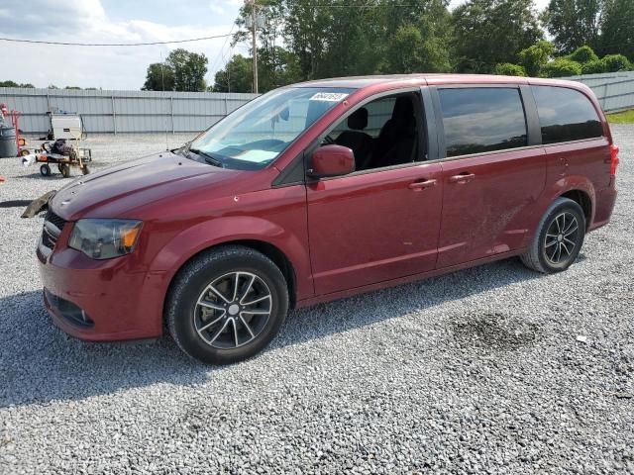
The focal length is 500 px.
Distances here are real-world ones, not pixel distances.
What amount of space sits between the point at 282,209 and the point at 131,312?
3.63ft

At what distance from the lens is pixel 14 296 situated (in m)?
4.26

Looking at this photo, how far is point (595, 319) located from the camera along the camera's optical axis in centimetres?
391

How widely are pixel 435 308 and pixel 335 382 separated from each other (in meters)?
1.39

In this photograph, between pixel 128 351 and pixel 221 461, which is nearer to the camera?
pixel 221 461

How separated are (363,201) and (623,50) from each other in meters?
66.2

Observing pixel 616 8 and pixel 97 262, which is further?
pixel 616 8

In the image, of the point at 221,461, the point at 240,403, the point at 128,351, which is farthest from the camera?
the point at 128,351

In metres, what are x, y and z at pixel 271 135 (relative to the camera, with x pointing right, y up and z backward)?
(-0.33, 0.75, -3.66)

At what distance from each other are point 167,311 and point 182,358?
44 cm

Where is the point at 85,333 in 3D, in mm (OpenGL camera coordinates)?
(-1376, -574, -2984)

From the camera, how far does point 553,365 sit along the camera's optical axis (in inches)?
128

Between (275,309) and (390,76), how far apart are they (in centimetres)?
215

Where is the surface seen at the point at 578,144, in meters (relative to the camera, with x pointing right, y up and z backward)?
(2.44, 0.86, -4.68)

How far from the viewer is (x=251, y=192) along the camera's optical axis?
3.15 m

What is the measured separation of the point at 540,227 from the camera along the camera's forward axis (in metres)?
4.58

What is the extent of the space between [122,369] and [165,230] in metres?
0.98

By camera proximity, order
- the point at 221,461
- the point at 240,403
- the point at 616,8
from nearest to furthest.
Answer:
the point at 221,461
the point at 240,403
the point at 616,8

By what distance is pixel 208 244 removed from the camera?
3023 millimetres

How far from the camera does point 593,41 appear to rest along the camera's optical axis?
61.6 meters

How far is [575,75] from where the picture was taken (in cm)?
3123

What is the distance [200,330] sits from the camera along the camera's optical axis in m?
3.12

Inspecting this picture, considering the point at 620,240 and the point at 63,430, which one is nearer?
the point at 63,430
